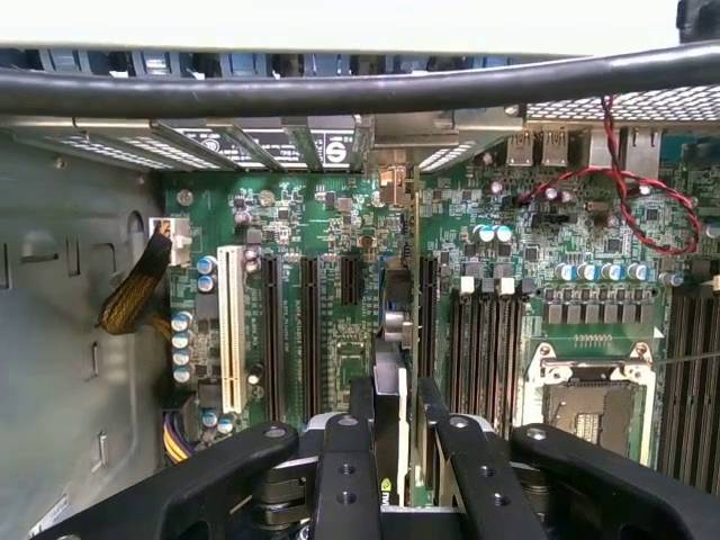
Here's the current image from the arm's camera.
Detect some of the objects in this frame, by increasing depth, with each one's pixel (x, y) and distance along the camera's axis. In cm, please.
1. multicolored wire bundle: [127, 308]; 16.6 cm
2. multicolored wire bundle: [177, 448]; 20.6 cm
3. green motherboard: [550, 309]; 23.5 cm

